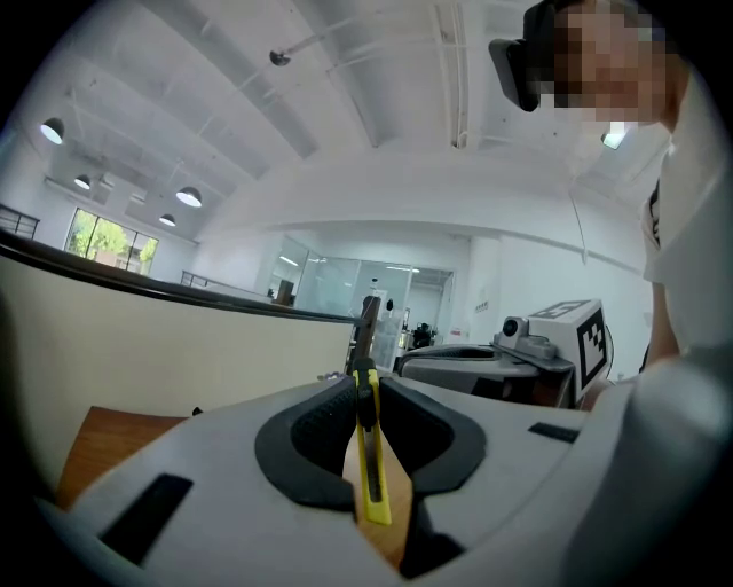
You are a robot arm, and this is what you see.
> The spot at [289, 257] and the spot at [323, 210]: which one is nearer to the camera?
spot at [323, 210]
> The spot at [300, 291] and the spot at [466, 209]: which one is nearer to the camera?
spot at [466, 209]
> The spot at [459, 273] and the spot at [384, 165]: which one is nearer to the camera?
spot at [384, 165]
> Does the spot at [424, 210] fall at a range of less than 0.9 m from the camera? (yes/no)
No
